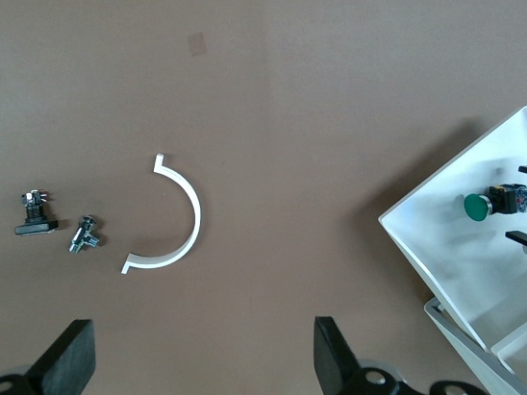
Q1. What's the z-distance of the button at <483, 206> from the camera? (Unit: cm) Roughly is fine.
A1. About 51 cm from the camera.

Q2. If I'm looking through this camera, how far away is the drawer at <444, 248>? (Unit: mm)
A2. 560 mm from the camera.

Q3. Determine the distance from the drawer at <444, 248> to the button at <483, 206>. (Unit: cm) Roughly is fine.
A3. Close to 9 cm.

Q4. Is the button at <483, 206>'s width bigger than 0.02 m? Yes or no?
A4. yes

